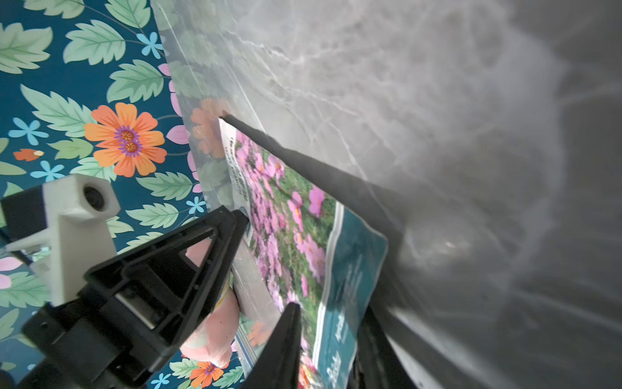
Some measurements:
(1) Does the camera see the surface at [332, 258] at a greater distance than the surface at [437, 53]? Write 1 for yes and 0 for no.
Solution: 1
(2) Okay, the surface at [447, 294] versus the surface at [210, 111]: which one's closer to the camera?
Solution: surface at [447, 294]
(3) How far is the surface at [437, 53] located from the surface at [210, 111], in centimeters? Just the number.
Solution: 19.6
